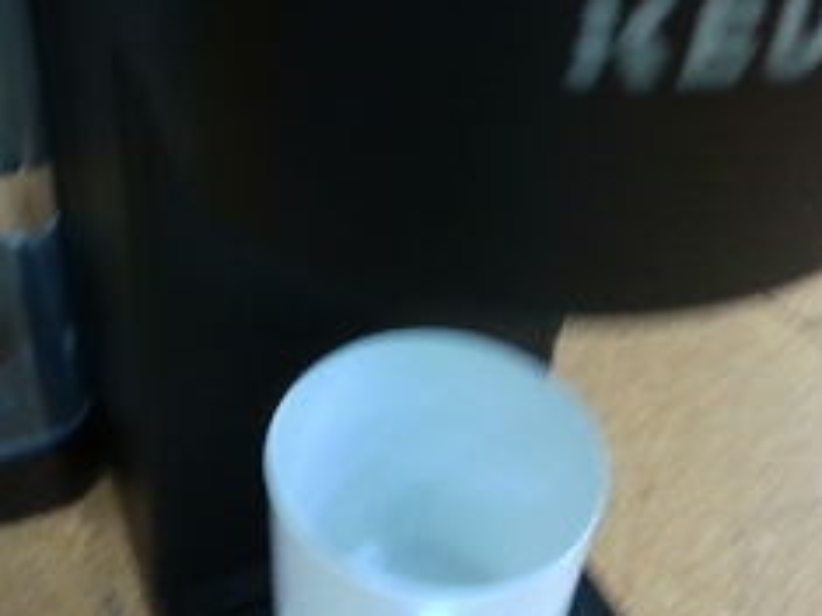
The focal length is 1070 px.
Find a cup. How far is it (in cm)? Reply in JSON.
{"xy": [438, 474], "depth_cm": 28.1}
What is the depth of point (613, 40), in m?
0.114
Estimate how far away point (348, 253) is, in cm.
14.1
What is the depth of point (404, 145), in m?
0.128
